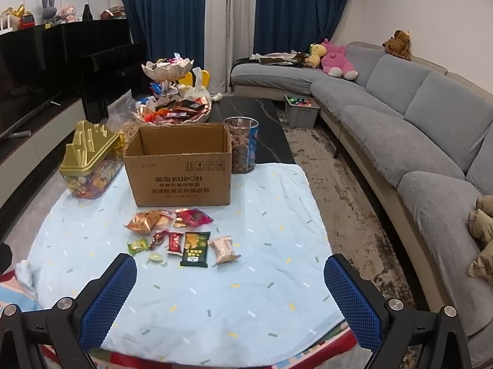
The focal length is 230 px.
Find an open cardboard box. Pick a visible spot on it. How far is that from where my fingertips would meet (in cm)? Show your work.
Where the fingertips would meet: at (232, 249), depth ≈ 12.9 cm
Open cardboard box: at (181, 169), depth ≈ 47.0 cm
Forward = object depth - fingertip depth = 47.0 - 12.9 = 34.1 cm
Right of the fingertips ≈ -10.4 cm
Down from the fingertips ≈ -7.3 cm
Straight-line distance = √(forward² + right² + down²) = √(34.1² + (-10.4)² + (-7.3)²) = 36.4 cm
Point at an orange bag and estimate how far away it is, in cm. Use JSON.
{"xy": [147, 221], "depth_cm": 45.5}
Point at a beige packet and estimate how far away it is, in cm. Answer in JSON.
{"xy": [223, 249], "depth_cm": 42.3}
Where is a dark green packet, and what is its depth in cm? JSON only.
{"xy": [196, 249], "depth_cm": 44.0}
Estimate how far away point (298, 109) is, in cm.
175.5
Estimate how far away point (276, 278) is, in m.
0.40
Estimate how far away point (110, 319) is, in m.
0.08
